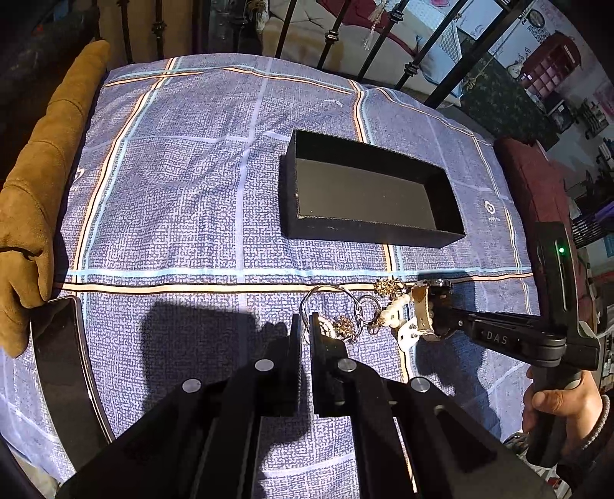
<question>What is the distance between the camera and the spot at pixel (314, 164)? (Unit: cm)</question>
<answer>24cm</answer>
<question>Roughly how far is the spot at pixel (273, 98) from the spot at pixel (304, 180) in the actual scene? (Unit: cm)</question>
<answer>13cm</answer>
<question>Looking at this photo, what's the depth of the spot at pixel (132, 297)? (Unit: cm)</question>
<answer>14cm</answer>
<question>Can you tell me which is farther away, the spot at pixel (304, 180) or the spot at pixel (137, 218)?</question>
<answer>The spot at pixel (304, 180)</answer>
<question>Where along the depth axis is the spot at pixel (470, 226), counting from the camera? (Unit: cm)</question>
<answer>29cm</answer>
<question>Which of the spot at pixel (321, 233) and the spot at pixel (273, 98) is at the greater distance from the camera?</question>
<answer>The spot at pixel (273, 98)</answer>
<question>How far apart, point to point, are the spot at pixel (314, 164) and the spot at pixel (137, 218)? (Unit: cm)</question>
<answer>19cm</answer>
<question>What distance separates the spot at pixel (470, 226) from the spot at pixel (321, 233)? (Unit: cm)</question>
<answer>26cm</answer>
